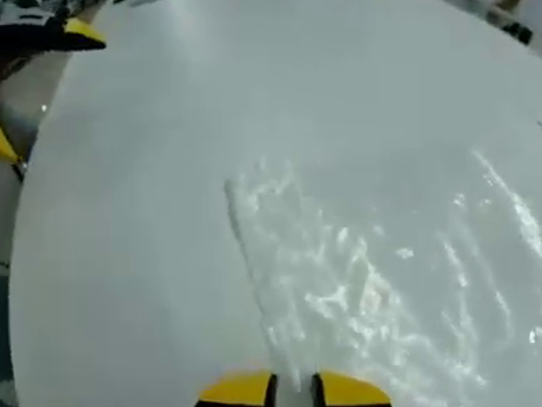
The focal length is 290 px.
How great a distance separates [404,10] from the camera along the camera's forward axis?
53.8 cm

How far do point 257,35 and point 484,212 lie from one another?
0.35m

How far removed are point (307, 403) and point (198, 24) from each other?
20.09 inches

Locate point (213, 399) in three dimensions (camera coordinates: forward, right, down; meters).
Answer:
(0.076, -0.019, 0.061)

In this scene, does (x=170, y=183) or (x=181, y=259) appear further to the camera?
(x=170, y=183)

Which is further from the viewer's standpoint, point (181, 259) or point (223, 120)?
point (223, 120)

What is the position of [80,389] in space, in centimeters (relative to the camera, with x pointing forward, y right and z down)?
(10.8, -10.4, 9.4)

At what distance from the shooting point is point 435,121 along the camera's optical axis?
0.783 feet

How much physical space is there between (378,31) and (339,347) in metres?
0.47

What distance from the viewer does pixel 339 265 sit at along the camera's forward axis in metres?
0.15

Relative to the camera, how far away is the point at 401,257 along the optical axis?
0.508 feet

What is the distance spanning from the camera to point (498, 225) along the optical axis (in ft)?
0.55

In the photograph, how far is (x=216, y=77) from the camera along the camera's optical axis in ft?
0.93

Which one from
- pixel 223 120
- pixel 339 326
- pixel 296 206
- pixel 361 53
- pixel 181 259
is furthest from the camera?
pixel 361 53

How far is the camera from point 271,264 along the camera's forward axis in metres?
0.15

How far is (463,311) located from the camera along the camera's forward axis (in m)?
0.13

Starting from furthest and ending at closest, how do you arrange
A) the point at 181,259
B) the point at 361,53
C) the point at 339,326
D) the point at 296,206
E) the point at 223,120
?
the point at 361,53
the point at 223,120
the point at 296,206
the point at 181,259
the point at 339,326

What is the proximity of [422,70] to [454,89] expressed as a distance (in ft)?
0.16

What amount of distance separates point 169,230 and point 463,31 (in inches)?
29.28

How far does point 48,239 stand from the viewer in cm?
16.6

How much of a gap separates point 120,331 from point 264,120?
0.18 meters

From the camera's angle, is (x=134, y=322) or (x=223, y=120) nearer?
(x=134, y=322)

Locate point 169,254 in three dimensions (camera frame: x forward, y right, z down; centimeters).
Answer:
(15.9, -5.8, 2.8)
